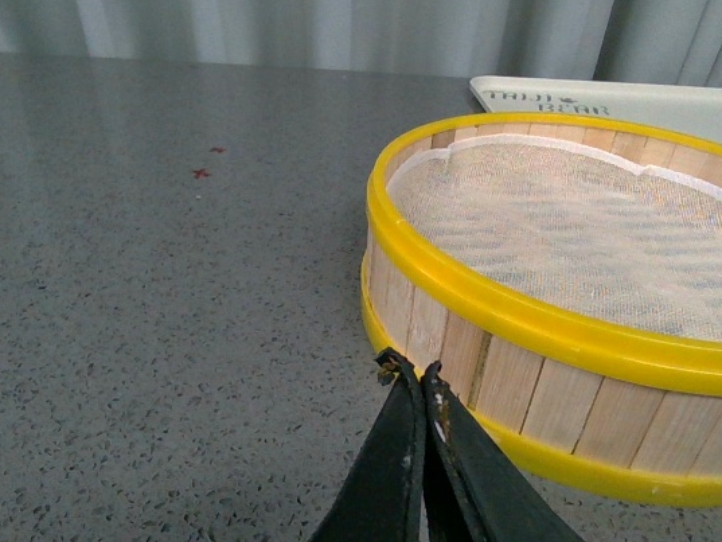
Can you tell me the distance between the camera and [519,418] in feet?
0.59

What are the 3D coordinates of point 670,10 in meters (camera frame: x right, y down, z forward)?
(0.363, -0.306, 0.628)

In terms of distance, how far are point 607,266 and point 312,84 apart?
46.5cm

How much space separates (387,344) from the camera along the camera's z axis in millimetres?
222

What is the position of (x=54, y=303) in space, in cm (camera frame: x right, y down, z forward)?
(-14.8, 1.6, 25.7)

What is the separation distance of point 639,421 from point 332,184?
0.882 ft

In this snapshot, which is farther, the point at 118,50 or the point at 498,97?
the point at 118,50

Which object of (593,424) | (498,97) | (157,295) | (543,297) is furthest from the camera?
(498,97)

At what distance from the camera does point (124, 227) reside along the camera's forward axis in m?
0.32

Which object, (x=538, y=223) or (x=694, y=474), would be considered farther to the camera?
(x=538, y=223)

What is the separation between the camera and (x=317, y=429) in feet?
0.66

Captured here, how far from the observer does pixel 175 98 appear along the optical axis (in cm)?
55.3

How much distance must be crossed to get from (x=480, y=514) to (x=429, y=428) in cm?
1.9

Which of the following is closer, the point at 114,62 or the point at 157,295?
the point at 157,295

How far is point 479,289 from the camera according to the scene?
0.17 m

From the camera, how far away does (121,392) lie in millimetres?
211

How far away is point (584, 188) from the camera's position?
32.8cm

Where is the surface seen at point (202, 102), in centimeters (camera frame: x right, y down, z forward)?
(-16.0, -17.0, 54.4)

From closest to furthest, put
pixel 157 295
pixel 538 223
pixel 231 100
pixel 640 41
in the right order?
pixel 157 295 < pixel 538 223 < pixel 231 100 < pixel 640 41

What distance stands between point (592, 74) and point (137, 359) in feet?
2.24

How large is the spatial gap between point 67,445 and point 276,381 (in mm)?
78

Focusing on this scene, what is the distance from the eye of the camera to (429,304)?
19.0 centimetres

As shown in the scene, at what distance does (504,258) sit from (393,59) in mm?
509
